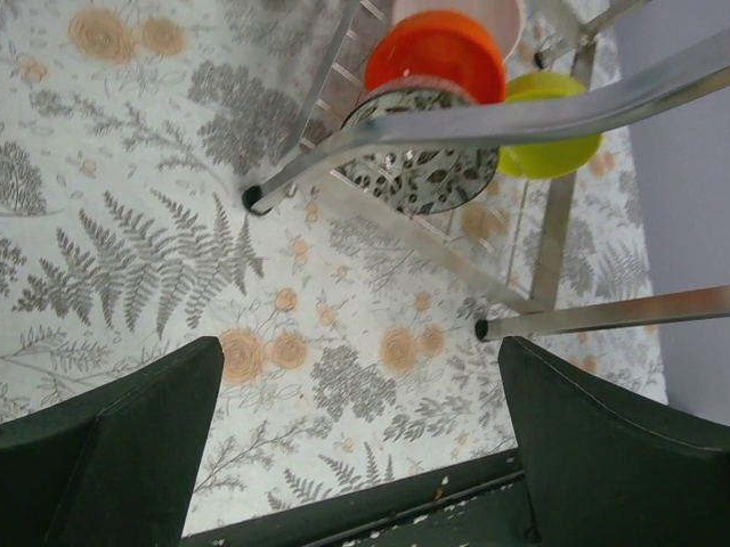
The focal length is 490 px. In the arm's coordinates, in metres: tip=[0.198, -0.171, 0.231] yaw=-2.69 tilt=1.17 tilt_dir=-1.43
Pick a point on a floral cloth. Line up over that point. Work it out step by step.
Floral cloth: pixel (91, 119)
Going straight down, the gripper lands at: (172, 358)
Offset right in the picture ≈ -0.064 m
Offset up in the picture ≈ 0.154 m
Picture right, in the arm's axes = (cos(yaw), sin(yaw)) = (cos(-2.69), sin(-2.69)) = (-0.900, -0.436)
Picture up, in the arm's axes = (-sin(yaw), cos(yaw)) = (0.436, -0.900)
Move = offset right × picture right + offset up × picture up = -0.064 × (-0.900, -0.436) + 0.154 × (0.436, -0.900) = (0.125, -0.111) m
Target = tip + move = (0.198, -0.171) + (0.125, -0.111) = (0.323, -0.282) m
Length of the move = √(0.125² + (-0.111)²) = 0.167 m
Already lined up (within 0.02 m)? 0.167 ≥ 0.02, so no
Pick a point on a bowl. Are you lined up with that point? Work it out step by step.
Bowl: pixel (440, 46)
Going straight down, the gripper lands at: (172, 358)
Offset right in the picture ≈ 0.137 m
Offset up in the picture ≈ 0.223 m
Picture right, in the arm's axes = (cos(yaw), sin(yaw)) = (cos(-2.69), sin(-2.69)) = (-0.900, -0.436)
Picture up, in the arm's axes = (-sin(yaw), cos(yaw)) = (0.436, -0.900)
Move = offset right × picture right + offset up × picture up = 0.137 × (-0.900, -0.436) + 0.223 × (0.436, -0.900) = (-0.026, -0.260) m
Target = tip + move = (0.198, -0.171) + (-0.026, -0.260) = (0.172, -0.431) m
Length of the move = √((-0.026)² + (-0.260)²) = 0.261 m
Lined up (within 0.02 m)? 0.261 ≥ 0.02, so no
